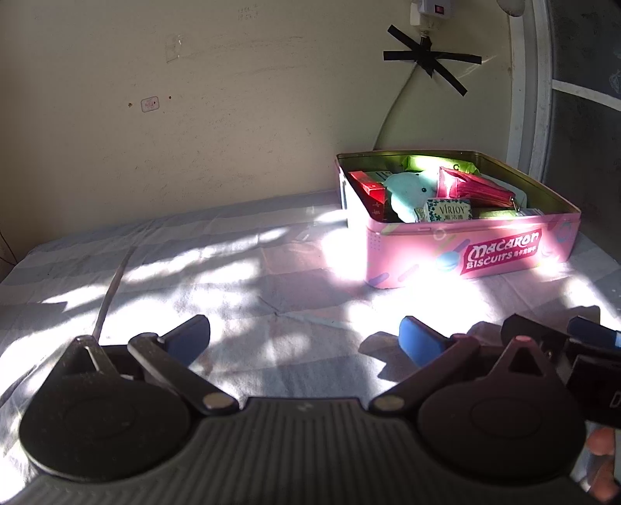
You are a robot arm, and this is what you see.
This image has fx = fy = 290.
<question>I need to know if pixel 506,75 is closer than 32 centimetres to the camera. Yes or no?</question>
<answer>no</answer>
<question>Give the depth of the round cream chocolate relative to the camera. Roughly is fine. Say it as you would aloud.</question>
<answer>can't see any round cream chocolate</answer>
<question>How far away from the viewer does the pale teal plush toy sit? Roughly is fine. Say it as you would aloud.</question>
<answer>thirty-six centimetres</answer>
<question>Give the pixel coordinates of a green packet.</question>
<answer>420,161</answer>
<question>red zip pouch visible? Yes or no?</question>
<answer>yes</answer>
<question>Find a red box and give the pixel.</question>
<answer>369,188</answer>
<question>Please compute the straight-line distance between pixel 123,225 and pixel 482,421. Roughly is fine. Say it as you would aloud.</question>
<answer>sixty-one centimetres</answer>
